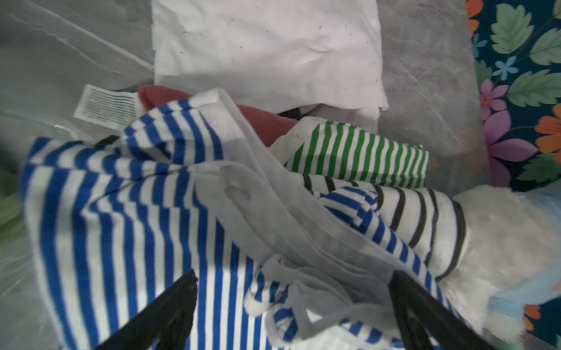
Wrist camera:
| nearer the camera, point <497, 264> or point <401, 310> | point <401, 310> |
| nearest pick (the green-striped garment at <357, 151>, point <367, 121>) | the green-striped garment at <357, 151> |
| point <347, 33> vs point <56, 249> nearer | point <56, 249> |
| farther item, point <77, 83> vs point <167, 132> | point <77, 83> |
